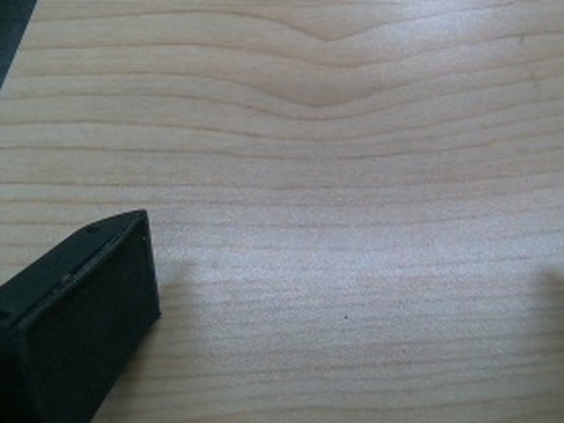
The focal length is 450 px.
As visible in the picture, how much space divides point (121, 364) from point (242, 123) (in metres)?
0.066

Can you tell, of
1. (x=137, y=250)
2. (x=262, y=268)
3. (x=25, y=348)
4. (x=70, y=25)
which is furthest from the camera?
(x=70, y=25)

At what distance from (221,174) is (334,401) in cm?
5.9

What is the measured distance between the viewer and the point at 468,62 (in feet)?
0.394

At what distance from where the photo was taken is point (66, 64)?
133 mm

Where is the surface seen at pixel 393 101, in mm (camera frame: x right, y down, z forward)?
(30, -30, 117)

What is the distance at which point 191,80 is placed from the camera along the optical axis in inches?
4.98

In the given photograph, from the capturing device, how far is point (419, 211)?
0.103m

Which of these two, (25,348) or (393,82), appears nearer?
(25,348)

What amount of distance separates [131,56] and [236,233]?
0.215 ft

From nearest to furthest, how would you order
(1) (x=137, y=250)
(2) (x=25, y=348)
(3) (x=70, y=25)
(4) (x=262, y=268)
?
1. (2) (x=25, y=348)
2. (1) (x=137, y=250)
3. (4) (x=262, y=268)
4. (3) (x=70, y=25)

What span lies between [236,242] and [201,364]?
2.7 centimetres

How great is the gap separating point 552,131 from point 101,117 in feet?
0.393

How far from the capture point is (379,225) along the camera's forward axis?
10.2 centimetres

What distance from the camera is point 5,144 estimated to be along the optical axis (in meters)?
0.123

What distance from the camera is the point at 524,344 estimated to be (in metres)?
0.088

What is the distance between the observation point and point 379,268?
0.098 metres

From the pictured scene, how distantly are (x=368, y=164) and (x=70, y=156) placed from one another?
7.6cm

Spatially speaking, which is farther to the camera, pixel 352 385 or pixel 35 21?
pixel 35 21

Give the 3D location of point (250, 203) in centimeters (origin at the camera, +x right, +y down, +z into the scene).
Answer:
(-0.7, -0.2, 10.8)

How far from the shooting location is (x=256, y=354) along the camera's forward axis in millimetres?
94

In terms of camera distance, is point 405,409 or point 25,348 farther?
point 405,409

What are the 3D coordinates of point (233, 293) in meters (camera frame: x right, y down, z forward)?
(-0.010, 0.018, 0.100)
